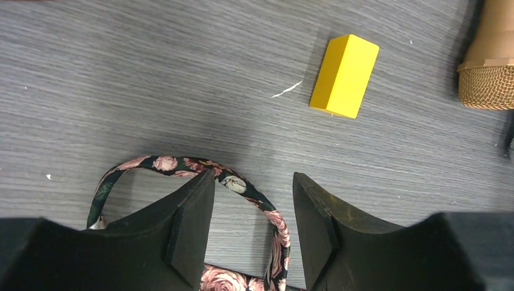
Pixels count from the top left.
Question: What's the spacing between the jaw tips and the fabric near (220,279)? Round it.
Answer: 10 centimetres

